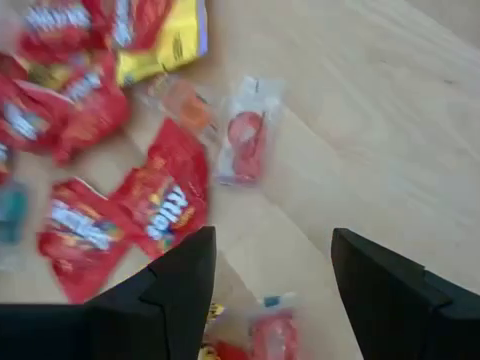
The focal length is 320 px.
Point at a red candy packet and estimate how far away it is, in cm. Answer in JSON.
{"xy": [160, 195], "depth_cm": 20.7}
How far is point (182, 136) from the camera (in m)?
0.220
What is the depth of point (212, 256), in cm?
9.3
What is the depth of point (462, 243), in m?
0.161
